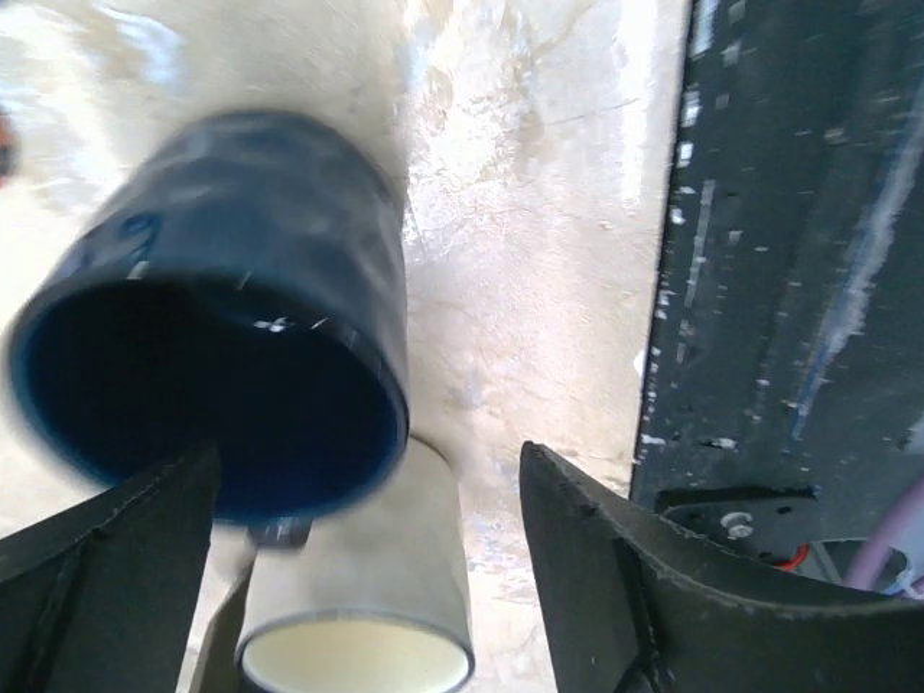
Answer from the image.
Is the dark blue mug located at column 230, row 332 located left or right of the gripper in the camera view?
left
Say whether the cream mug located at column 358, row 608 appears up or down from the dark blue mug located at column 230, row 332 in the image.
down
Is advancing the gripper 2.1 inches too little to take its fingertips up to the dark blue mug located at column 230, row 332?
yes
